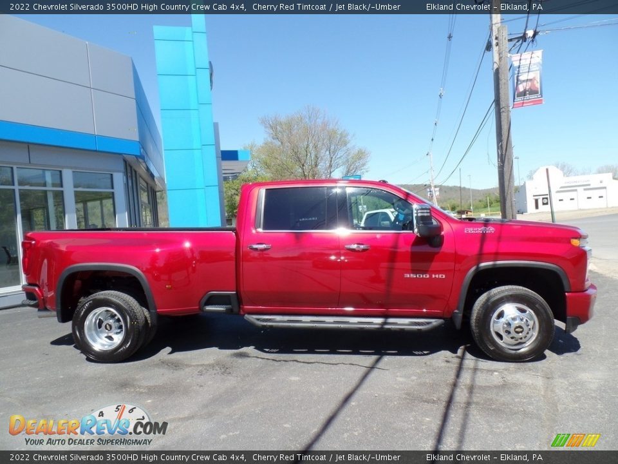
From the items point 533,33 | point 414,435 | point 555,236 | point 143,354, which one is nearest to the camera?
point 414,435

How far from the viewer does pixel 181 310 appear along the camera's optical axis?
4.66m

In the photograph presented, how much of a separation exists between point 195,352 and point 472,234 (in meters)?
3.44

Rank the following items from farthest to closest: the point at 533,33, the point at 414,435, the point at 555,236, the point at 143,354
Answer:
the point at 533,33 > the point at 143,354 > the point at 555,236 > the point at 414,435

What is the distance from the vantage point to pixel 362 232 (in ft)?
14.6

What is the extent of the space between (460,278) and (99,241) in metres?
3.95

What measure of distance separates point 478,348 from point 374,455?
8.17ft

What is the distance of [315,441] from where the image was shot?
9.93 feet

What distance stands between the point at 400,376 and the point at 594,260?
9.08 m

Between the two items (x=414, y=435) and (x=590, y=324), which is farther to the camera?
(x=590, y=324)

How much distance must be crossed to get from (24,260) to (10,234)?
580 cm

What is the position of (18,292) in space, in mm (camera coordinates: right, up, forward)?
(-6402, -1343, 9188)

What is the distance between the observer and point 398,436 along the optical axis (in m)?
3.06

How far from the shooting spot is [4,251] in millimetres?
9383

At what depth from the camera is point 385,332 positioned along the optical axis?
5.57 metres

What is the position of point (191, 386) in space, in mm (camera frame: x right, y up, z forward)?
(-1129, -1488, 4000)

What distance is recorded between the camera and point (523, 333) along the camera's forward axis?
4273 millimetres

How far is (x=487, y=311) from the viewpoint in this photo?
14.1 ft

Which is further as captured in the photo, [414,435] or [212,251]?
[212,251]

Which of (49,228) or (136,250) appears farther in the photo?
(49,228)

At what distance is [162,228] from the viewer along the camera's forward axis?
531 centimetres

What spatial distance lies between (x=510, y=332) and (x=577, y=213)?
48.9 meters

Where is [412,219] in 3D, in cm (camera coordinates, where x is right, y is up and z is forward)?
(111, 13, 443)
